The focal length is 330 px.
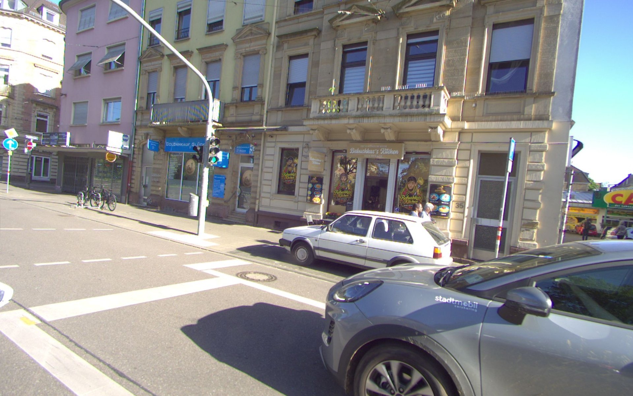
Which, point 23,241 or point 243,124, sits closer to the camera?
point 23,241

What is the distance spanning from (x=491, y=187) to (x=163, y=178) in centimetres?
1550

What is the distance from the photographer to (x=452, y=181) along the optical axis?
990 centimetres

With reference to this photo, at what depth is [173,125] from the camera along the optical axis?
619 inches

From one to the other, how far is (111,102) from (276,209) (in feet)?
47.7

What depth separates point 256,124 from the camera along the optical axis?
13940mm

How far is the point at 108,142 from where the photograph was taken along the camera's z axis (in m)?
17.5

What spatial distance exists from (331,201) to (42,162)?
4190 centimetres

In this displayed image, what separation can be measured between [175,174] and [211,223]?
21.7 feet

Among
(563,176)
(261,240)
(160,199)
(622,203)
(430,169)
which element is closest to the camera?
(563,176)

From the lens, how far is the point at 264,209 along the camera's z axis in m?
13.7

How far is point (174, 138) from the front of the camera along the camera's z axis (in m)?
16.7

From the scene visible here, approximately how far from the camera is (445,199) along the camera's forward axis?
9.93m

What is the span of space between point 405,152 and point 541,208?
4.12 m

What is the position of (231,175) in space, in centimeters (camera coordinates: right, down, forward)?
(-399, -141, 1495)

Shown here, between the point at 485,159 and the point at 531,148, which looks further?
the point at 485,159

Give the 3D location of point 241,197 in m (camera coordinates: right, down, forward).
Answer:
(-3.63, -0.44, 15.44)

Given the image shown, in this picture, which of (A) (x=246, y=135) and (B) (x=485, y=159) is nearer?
(B) (x=485, y=159)

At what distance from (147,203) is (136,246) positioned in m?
11.0

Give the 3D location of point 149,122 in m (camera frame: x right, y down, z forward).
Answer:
(-9.08, -4.39, 17.57)

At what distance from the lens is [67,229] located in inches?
357

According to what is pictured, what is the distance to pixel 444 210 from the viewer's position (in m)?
9.90

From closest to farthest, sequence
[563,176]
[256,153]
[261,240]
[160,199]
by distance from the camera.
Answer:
[563,176] < [261,240] < [256,153] < [160,199]
